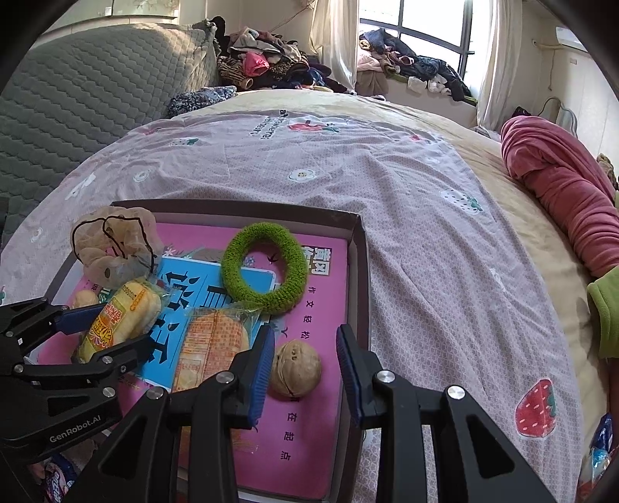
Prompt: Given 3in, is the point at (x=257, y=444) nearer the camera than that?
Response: Nope

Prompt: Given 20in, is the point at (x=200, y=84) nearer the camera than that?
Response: Nope

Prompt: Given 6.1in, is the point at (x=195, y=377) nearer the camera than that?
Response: Yep

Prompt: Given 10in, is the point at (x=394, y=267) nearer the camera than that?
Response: Yep

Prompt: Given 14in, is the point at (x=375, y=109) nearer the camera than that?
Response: Nope

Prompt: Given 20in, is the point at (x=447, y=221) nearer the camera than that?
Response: Yep

